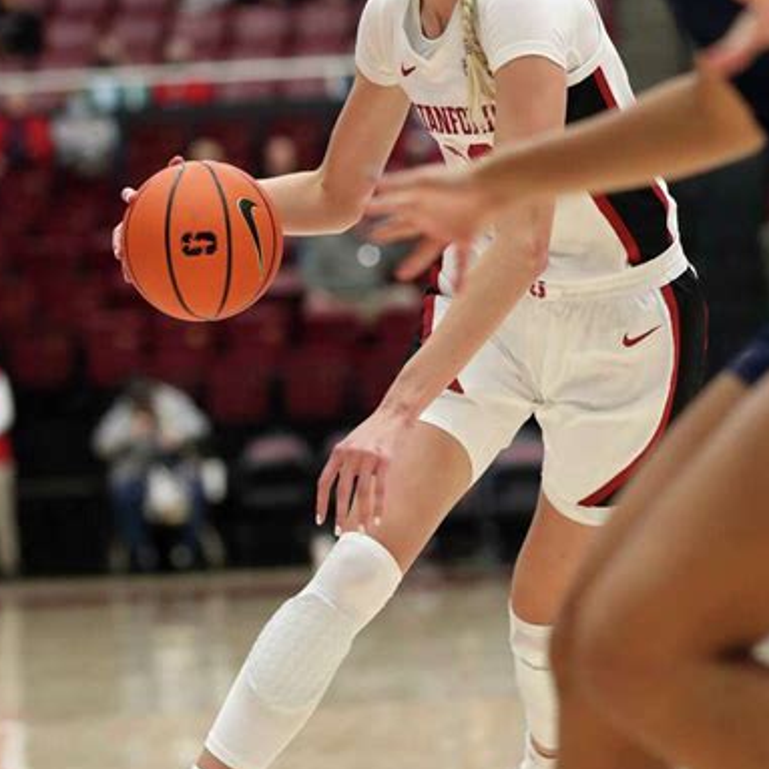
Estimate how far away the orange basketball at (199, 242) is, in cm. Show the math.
Opposite edges: (118, 242), (282, 242)
Actual size ≈ 31.0 cm
Size in the image = 282 - 118 = 164 px
Focal length ≈ 2130 px
Distance = focal length · actual size / size in the image = 2130 · 31.0 / 164 = 402.6 cm
